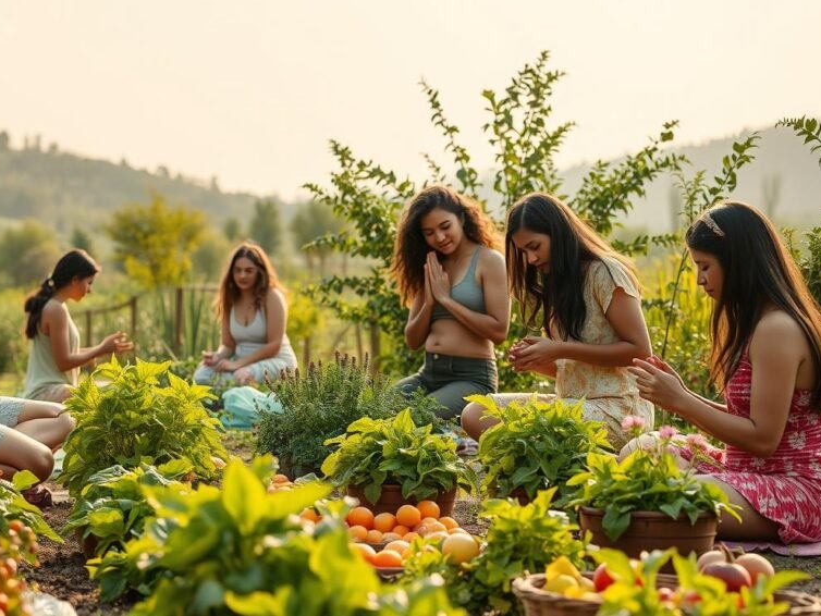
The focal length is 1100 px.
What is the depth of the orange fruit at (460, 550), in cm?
308.8
